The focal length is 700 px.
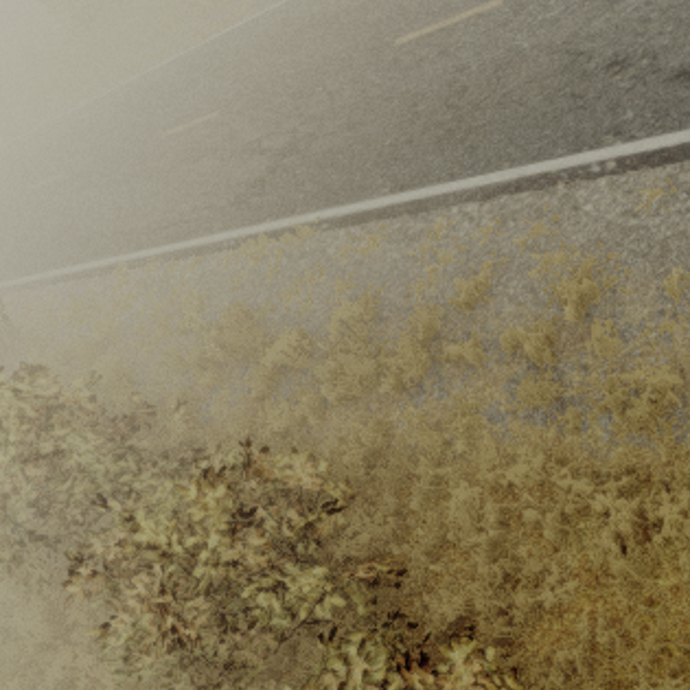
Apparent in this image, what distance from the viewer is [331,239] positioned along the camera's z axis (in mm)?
11661

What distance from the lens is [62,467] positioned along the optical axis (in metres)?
9.72

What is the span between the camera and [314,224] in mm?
12069

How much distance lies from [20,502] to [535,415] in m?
6.21

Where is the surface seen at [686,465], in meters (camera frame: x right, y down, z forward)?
(3.17, 1.12, 6.06)

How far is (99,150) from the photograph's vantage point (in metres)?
21.0

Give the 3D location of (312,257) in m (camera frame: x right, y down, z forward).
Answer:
(-0.46, -1.34, 11.82)

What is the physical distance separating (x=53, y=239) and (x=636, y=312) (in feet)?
54.4

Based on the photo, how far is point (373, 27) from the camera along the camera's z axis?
46.2 feet

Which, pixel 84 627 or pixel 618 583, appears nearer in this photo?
pixel 618 583

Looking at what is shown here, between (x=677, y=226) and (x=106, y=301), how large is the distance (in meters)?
12.3

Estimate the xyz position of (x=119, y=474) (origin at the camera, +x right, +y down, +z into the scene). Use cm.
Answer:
(-284, 172, 928)

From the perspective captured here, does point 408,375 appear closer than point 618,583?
No

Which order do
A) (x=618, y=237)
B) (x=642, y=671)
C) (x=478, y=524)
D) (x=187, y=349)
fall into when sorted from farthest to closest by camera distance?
(x=187, y=349) > (x=618, y=237) > (x=478, y=524) > (x=642, y=671)

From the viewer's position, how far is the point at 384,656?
481 cm

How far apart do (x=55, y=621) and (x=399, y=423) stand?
6.10 metres

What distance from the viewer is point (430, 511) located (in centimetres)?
779

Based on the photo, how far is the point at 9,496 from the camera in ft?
31.8

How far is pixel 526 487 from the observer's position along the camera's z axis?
7.12m

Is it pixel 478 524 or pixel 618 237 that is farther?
pixel 618 237

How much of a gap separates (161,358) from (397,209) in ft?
16.7

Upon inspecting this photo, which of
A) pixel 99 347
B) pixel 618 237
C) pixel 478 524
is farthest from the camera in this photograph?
pixel 99 347
